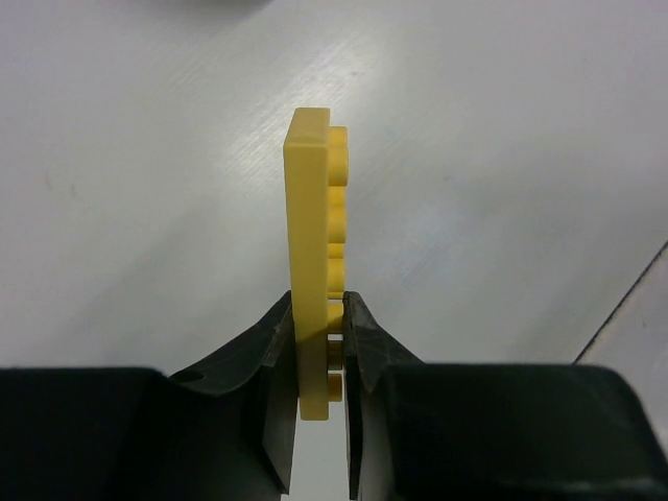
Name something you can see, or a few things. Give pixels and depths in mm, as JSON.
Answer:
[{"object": "yellow brick", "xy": [310, 209], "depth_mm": 98}]

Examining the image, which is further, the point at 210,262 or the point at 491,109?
the point at 491,109

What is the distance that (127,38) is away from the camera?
0.929ft

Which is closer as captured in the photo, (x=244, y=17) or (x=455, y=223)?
(x=244, y=17)

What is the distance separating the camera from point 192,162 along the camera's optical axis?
0.305m

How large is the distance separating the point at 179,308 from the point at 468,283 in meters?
0.261

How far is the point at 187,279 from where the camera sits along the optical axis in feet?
1.029

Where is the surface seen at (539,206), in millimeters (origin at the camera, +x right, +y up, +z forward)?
(205, 51, 410)

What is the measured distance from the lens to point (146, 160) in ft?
0.969

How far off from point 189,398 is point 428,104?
36.3 cm

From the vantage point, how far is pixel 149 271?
30.5cm

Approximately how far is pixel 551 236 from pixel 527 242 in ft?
0.103

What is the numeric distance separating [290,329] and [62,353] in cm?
26.5

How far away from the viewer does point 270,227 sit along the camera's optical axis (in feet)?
1.079

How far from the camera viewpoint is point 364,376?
7.4cm

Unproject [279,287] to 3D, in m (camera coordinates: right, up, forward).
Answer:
(-0.047, -0.026, 0.337)

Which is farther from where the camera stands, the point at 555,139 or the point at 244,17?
the point at 555,139

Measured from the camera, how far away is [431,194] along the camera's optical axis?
37.0cm
